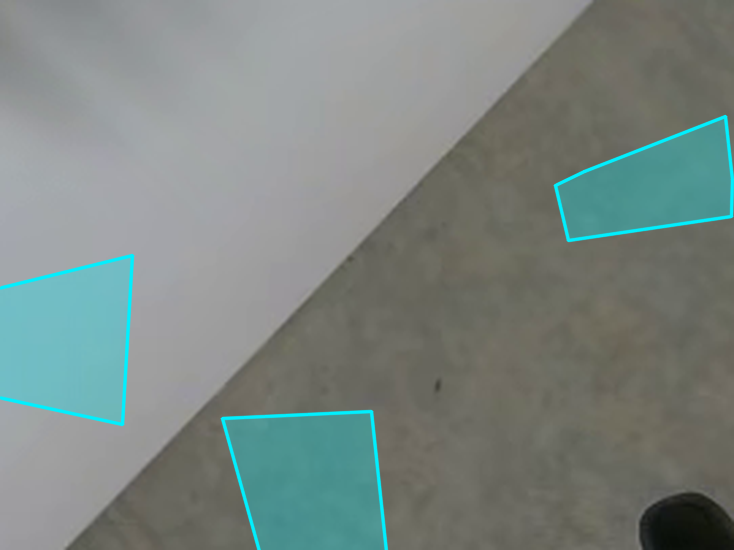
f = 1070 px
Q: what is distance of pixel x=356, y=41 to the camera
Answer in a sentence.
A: As far as I can tell, pixel x=356, y=41 is 476 mm from the camera.
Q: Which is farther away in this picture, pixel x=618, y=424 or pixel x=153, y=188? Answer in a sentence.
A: Ranking pixel x=618, y=424 and pixel x=153, y=188 by depth, the farther comes out as pixel x=618, y=424.
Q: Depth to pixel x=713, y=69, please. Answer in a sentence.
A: Pixel x=713, y=69 sits 680 mm from the camera.
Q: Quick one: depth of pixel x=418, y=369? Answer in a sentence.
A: Along the camera's viewing axis, pixel x=418, y=369 is 676 mm out.
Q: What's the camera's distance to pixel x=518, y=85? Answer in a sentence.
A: The depth of pixel x=518, y=85 is 701 mm.
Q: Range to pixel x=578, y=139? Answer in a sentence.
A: Along the camera's viewing axis, pixel x=578, y=139 is 687 mm out.
